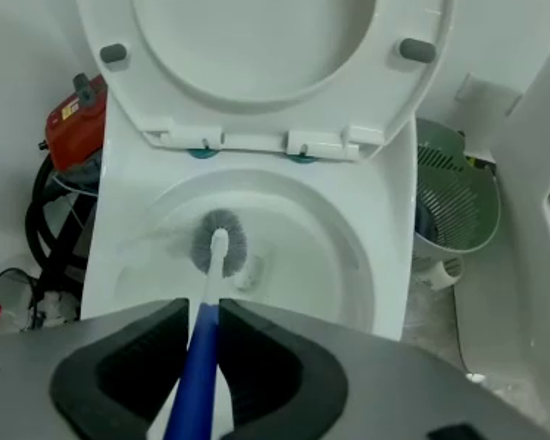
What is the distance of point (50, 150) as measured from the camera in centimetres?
31.2

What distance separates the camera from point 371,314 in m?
0.246

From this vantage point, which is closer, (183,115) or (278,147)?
(183,115)

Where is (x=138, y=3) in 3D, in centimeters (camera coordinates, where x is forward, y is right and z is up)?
(12.8, -11.6, 21.2)

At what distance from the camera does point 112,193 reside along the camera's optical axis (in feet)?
0.826

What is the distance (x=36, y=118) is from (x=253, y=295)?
31.73 inches

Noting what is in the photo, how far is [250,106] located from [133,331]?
238 millimetres

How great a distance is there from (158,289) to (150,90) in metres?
0.294

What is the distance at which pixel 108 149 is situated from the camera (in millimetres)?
240

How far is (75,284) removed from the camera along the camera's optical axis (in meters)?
0.485

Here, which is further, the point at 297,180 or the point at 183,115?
the point at 297,180

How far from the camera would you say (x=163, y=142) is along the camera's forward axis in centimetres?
26.5

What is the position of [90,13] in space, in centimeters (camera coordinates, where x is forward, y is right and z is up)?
(12.1, -18.0, 22.3)

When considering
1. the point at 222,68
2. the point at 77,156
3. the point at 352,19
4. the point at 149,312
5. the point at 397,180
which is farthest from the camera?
the point at 77,156

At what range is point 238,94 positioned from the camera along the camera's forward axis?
0.228 m

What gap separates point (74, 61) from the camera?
1.454 ft

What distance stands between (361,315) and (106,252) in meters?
0.326

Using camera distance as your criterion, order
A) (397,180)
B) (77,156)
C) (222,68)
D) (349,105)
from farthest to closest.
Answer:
(77,156) → (397,180) → (349,105) → (222,68)

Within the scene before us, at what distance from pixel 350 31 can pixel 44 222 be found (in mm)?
831

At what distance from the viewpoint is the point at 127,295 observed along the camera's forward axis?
0.263 metres

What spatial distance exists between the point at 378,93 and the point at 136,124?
0.301 metres

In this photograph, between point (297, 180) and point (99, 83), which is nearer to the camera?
point (297, 180)

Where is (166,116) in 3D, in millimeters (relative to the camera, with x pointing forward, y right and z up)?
(246, -136, 136)
